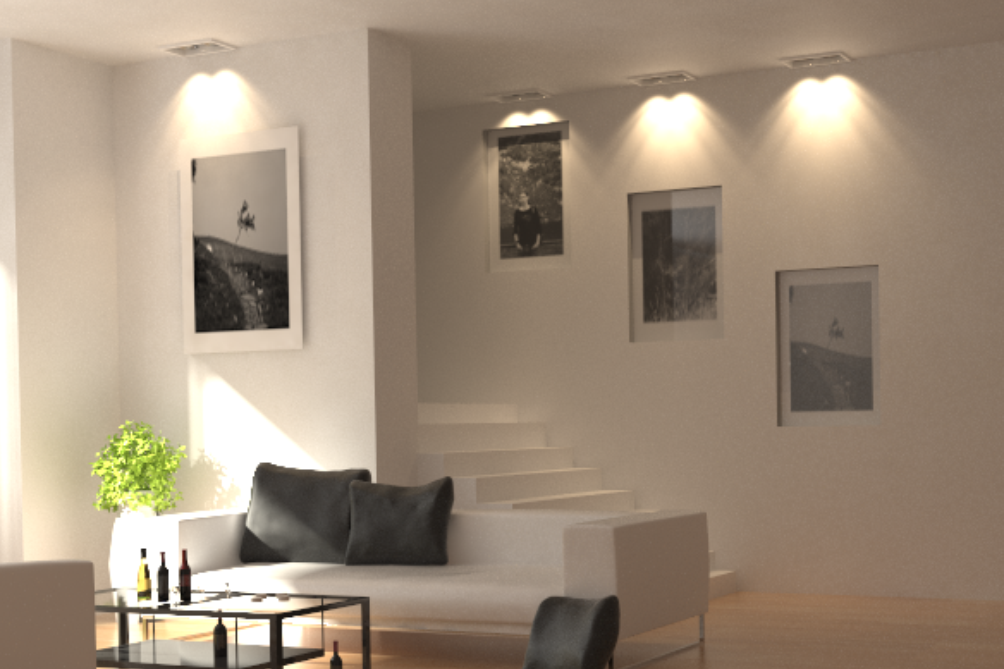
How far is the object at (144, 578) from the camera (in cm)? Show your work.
Edge pixels: (144, 548), (143, 601)
True size: about 25.9 cm
Apparent size = sqrt((144 - 143)^2 + (601 - 548)^2) = 53 px
Focal length: about 1520 px
Distance = focal length * true size / apparent size = 1520 * 25.9 / 53 = 742.8 cm
